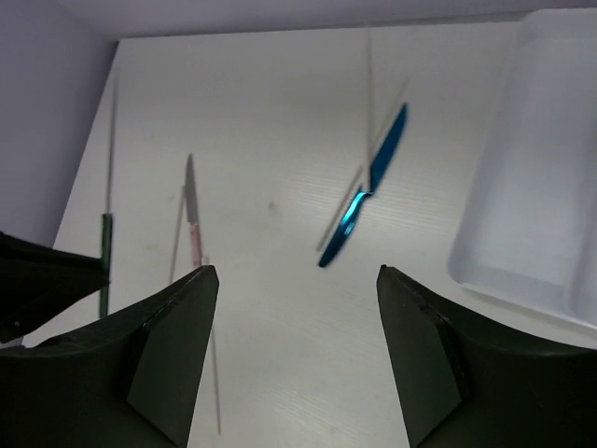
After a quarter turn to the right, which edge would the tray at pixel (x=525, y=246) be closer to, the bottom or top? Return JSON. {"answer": "bottom"}
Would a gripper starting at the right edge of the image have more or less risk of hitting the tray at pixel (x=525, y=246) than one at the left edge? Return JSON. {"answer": "more"}
